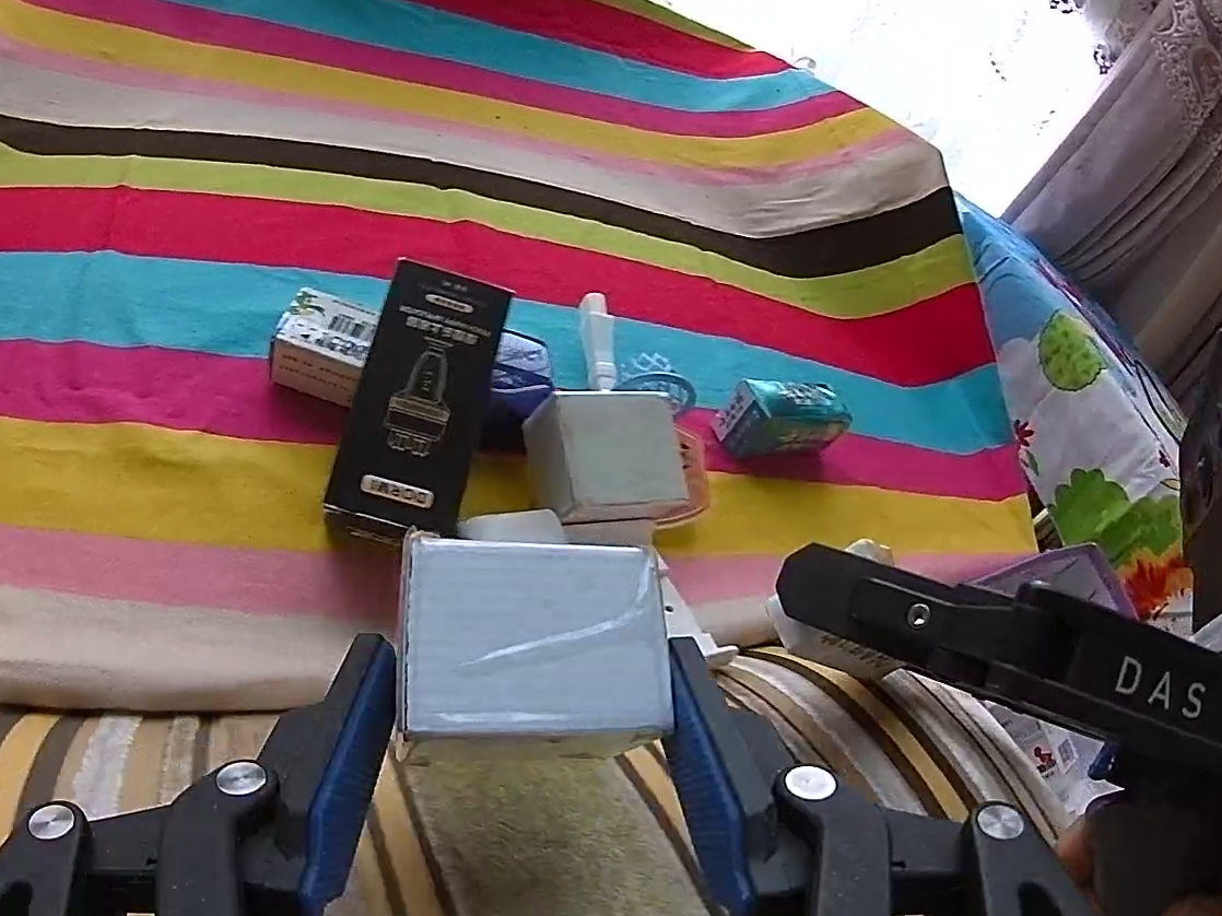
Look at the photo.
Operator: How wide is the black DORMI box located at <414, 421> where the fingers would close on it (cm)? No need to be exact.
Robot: About 4 centimeters
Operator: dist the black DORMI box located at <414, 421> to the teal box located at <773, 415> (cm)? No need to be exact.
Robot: About 18 centimeters
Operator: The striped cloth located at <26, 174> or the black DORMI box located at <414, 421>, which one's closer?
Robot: The black DORMI box
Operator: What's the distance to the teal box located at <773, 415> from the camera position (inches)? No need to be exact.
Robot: About 11 inches
